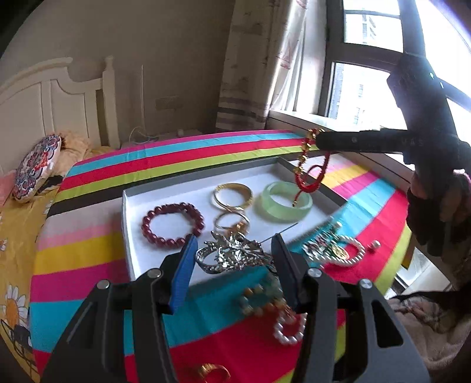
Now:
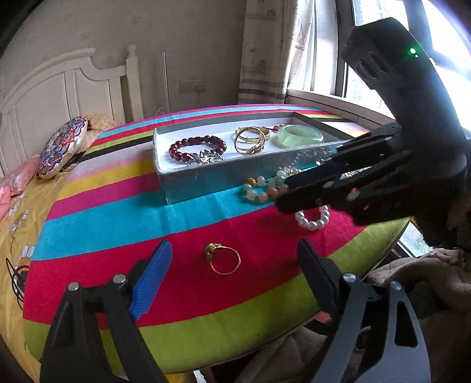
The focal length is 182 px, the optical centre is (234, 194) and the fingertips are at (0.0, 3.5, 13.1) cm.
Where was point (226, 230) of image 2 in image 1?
[212, 347]
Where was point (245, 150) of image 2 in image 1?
[226, 229]
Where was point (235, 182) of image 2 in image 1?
[217, 287]
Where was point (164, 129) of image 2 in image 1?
[135, 188]
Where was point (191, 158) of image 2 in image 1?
[166, 245]
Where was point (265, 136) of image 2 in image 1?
[247, 202]
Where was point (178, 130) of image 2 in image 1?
[151, 190]
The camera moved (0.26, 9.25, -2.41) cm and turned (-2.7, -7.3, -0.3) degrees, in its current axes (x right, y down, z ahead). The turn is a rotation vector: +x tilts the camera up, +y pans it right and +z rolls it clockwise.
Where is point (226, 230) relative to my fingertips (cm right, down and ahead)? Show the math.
Match in image 1: (212, 347)
Lens distortion: too large to triangulate
Depth by eye ≈ 14.2 cm
Right of the camera = (x − centre x) × depth / focal length = (226 − 234) × 14.2 / 182 = -0.6 cm
Down from the camera = (y − centre y) × depth / focal length = (230 − 194) × 14.2 / 182 = 2.8 cm
From the fingertips = (right, down, depth) − fingertips = (-0.6, 2.8, 14.2) − (0.0, 3.5, 13.1) = (-0.6, -0.7, 1.1) cm
Between the fingers? maybe
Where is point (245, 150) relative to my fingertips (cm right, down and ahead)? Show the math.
Match in image 1: (226, 229)
Lens distortion: small
With the camera's turn undone = (226, 229) rotated by (2.7, 7.3, 0.3) degrees = (249, 220)
Disparity in y = 220 − 150 = 70 px
Pixels from centre = 220 − 194 = 26 px
Depth = (focal length × move down − pixels from centre × move ahead) / disparity = (182 × 9.25 − 26 × (-2.41)) / 70 = (1683.5 − (-62.66)) / 70 = 1746.16 / 70 = 24.9 cm
Right of the camera = (x − centre x) × depth / focal length = (245 − 234) × 24.9 / 182 = 1.5 cm
Down from the camera = (y − centre y) × depth / focal length = (150 − 194) × 24.9 / 182 = -6.0 cm
From the fingertips = (right, down, depth) − fingertips = (1.5, -6.0, 24.9) − (0.0, 3.5, 13.1) = (1.5, -9.5, 11.8) cm
Between the fingers? no
